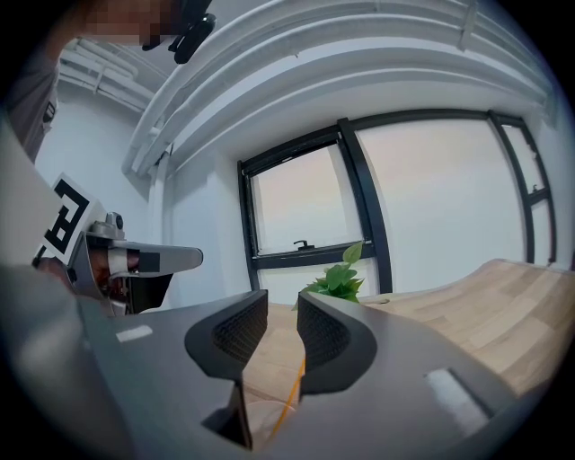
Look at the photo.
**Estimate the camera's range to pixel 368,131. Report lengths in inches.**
Approximately 29.5 in.

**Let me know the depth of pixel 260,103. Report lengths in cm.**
Approximately 73.9 cm.

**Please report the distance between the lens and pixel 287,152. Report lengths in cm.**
Approximately 92.4 cm.

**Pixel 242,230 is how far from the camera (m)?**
Approximately 1.019 m.

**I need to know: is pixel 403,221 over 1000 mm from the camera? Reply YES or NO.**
NO.

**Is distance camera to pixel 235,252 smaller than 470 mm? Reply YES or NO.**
NO.

